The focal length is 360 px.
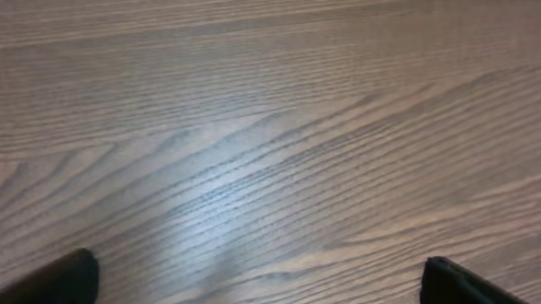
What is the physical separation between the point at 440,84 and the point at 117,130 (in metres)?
0.317

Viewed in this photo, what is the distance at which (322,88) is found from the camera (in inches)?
12.96

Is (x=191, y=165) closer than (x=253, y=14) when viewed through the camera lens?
Yes

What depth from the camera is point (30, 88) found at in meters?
0.258

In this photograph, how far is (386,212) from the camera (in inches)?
12.50

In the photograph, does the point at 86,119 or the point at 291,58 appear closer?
the point at 86,119

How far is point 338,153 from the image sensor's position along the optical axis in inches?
12.50

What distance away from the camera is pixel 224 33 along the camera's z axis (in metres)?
0.314

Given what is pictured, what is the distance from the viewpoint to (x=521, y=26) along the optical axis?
0.429 meters

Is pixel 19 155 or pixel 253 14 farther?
pixel 253 14

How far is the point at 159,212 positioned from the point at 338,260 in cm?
14.9

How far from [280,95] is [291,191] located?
0.280 ft

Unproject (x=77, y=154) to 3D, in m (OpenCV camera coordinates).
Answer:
(-0.142, 0.002, 0.256)

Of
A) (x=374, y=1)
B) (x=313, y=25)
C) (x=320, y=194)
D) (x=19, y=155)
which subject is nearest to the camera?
(x=19, y=155)

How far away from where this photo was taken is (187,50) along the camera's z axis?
0.984ft

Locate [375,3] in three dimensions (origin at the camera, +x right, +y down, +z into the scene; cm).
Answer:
(11.0, -15.6, 37.2)

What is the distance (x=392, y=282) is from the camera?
0.304m

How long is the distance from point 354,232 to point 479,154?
0.166 m

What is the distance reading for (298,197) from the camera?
0.298 meters

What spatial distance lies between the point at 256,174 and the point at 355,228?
9.7cm

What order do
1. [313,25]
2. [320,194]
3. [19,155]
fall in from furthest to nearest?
1. [313,25]
2. [320,194]
3. [19,155]

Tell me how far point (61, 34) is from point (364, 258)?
0.306m

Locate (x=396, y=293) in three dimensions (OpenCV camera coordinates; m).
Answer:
(0.105, 0.119, 0.302)
